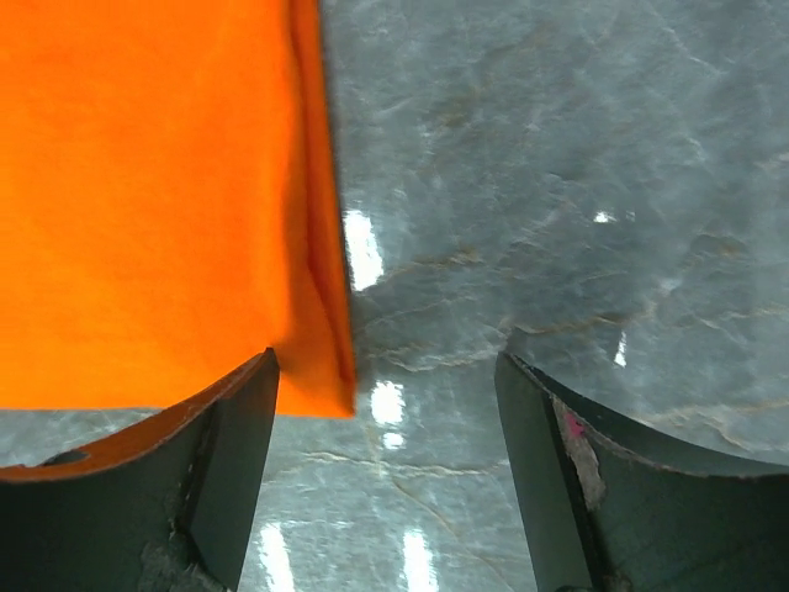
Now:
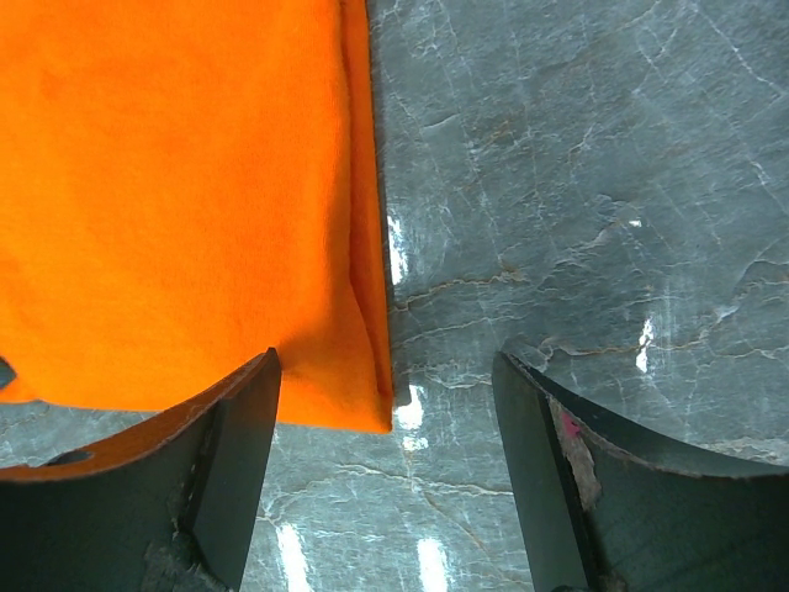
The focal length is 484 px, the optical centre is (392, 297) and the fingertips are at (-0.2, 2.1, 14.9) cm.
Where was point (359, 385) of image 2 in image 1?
[321, 371]
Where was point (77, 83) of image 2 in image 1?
[18, 70]
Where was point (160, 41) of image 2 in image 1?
[106, 28]
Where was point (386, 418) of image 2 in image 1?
[349, 404]
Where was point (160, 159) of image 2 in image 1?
[110, 148]
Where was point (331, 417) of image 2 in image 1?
[295, 405]
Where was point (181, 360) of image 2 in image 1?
[139, 354]
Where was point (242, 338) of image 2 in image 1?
[200, 329]
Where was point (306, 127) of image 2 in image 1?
[257, 113]
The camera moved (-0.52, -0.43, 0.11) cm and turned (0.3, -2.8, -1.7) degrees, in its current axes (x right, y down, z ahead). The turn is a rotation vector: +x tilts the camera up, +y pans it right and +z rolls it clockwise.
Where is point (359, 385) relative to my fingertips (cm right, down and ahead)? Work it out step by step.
In image 1: (321, 371)
Lens distortion: small
Without the rotation = (321, 371) rotated by (-0.3, 2.8, 1.7) degrees = (343, 371)
Shift in x = 343 - 359 = -16 px
Pixels from centre = 343 - 392 = -49 px
Depth = (focal length * move right - pixels from centre * move ahead) / shift = (484 * (-0.52) - (-49) * 0.11) / (-16) = (-251.68 - (-5.39)) / (-16) = -246.29 / (-16) = 15.4 cm
Right of the camera = (x - centre x) * depth / focal length = (359 - 392) * 15.4 / 484 = -1.1 cm
Down from the camera = (y - centre y) * depth / focal length = (385 - 297) * 15.4 / 484 = 2.8 cm
From the fingertips = (right, down, depth) - fingertips = (-1.1, 2.8, 15.4) - (-0.2, 2.1, 14.9) = (-0.9, 0.7, 0.5) cm
Would the fingertips close on that exact spot? yes
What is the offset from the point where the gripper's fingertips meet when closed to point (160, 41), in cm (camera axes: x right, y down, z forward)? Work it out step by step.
In image 1: (106, 28)
Lens distortion: small, but the shift is too small to rely on once the turn is undone
Depth by eye ≈ 14.6 cm
Right of the camera = (x - centre x) * depth / focal length = (160 - 392) * 14.6 / 484 = -7.0 cm
Down from the camera = (y - centre y) * depth / focal length = (41 - 297) * 14.6 / 484 = -7.7 cm
From the fingertips = (right, down, depth) - fingertips = (-7.0, -7.7, 14.6) - (-0.2, 2.1, 14.9) = (-6.8, -9.8, -0.3) cm
Would the fingertips close on that exact spot? no
